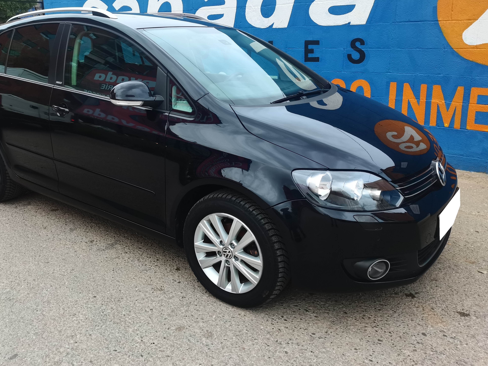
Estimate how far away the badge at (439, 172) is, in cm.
233.8
